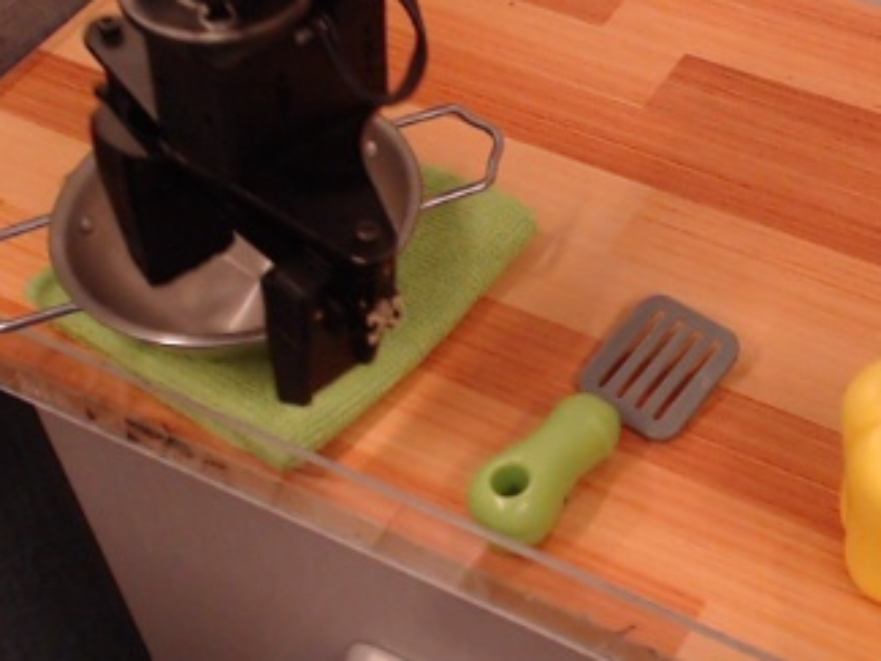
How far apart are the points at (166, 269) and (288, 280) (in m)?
0.076
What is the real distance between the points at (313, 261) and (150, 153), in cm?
6.0
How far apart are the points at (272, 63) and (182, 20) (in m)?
0.023
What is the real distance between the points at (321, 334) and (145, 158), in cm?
6.6
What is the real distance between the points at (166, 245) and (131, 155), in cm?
3.6
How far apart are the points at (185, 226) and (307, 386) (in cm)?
6.3
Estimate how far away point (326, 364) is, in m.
0.399
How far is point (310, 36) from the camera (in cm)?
35.2
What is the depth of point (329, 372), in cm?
40.2
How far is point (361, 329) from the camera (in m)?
0.367
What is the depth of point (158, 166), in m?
0.400
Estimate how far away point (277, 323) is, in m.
0.374
